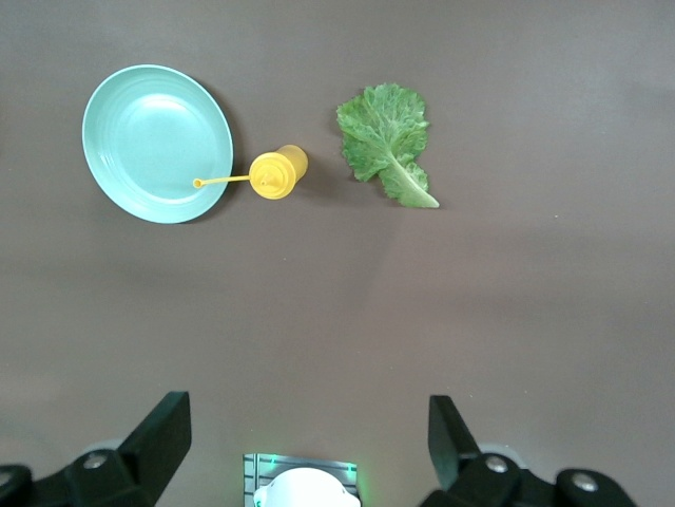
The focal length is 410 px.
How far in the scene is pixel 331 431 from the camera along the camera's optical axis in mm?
681

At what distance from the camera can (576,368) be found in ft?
2.042

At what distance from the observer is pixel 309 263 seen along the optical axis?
0.591m

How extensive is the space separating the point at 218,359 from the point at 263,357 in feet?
0.237

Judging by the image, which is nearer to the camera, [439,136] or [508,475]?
[508,475]

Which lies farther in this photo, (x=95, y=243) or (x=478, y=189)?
(x=95, y=243)

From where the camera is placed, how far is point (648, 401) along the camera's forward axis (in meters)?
0.635

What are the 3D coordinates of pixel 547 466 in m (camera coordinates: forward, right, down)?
(0.682, 0.350, 0.355)

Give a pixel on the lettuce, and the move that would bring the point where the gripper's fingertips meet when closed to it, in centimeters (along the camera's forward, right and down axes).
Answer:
[385,141], offset (34.9, 6.8, -20.4)

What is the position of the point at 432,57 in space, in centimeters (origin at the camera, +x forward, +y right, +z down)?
(50.0, 11.4, -24.4)

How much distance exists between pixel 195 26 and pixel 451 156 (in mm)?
362

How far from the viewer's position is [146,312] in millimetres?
629

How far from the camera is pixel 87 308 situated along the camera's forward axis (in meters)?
0.632

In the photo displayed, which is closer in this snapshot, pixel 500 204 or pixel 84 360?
pixel 500 204

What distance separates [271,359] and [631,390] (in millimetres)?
564

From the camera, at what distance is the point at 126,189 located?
55.6 centimetres

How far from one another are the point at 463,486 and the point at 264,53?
20.83 inches

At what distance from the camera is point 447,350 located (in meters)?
0.623
